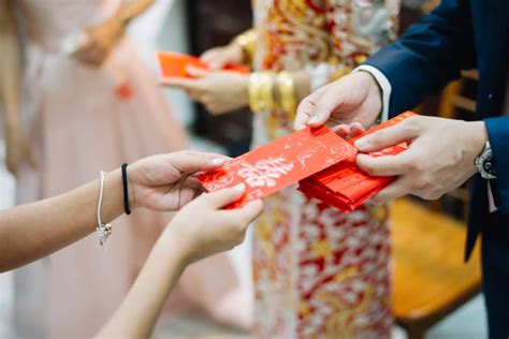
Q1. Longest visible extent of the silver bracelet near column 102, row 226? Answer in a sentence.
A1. The true length of the silver bracelet near column 102, row 226, not its pixel size, is 0.3 feet.

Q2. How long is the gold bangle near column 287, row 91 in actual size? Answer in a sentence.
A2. The longest side of the gold bangle near column 287, row 91 is approximately 0.2 feet.

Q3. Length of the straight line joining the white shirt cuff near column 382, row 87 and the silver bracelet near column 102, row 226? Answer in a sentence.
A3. The distance of the white shirt cuff near column 382, row 87 from the silver bracelet near column 102, row 226 is about 1.2 feet.

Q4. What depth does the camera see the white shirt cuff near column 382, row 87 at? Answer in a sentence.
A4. The z-distance from the camera to the white shirt cuff near column 382, row 87 is 4.1 feet.

